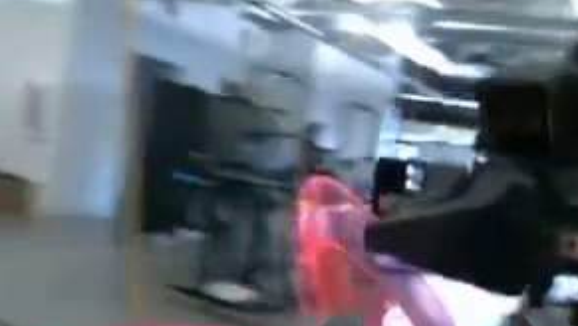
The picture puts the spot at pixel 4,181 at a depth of 18 feet.
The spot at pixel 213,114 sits 14 feet from the camera.
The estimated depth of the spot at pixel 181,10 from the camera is 18 feet.
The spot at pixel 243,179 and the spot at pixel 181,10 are 6 feet apart.
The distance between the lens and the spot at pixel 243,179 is 14 feet.
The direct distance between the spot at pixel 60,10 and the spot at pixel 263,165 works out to 8 feet.
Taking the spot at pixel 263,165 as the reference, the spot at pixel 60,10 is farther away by 4 feet.
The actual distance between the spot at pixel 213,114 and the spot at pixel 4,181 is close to 7 feet.
